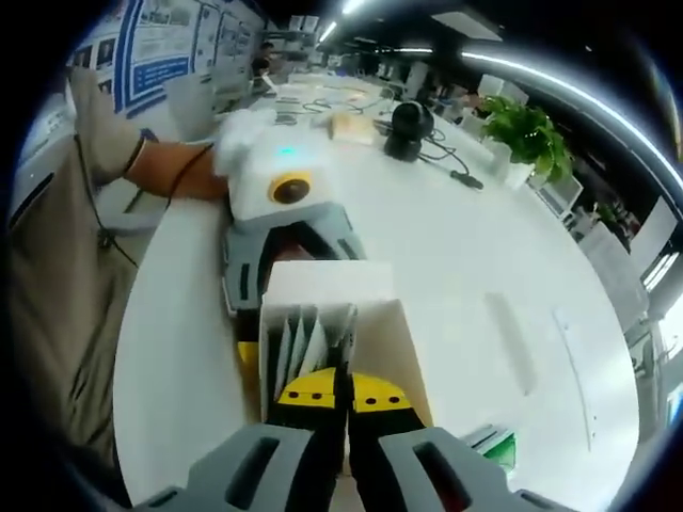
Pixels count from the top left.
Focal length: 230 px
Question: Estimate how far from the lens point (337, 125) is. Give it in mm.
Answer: 456 millimeters

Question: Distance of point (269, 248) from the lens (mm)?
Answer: 165 millimeters

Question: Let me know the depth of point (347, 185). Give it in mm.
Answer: 336 millimeters

